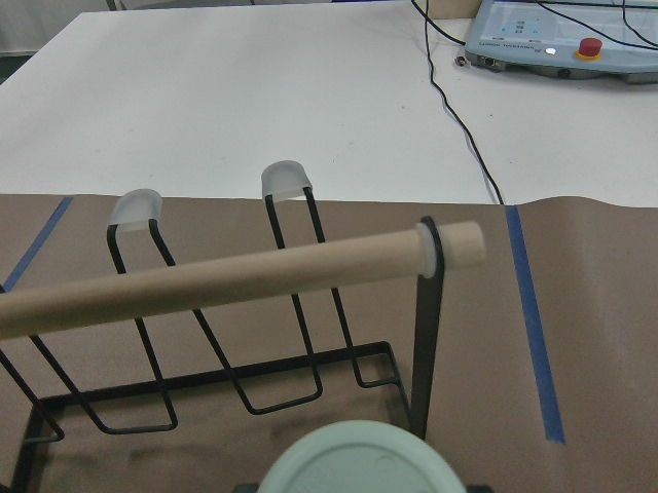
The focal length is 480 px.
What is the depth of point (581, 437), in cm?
27.2
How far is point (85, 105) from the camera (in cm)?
77.6
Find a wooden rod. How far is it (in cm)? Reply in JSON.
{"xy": [113, 298], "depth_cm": 13.9}
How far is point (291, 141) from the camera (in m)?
0.663
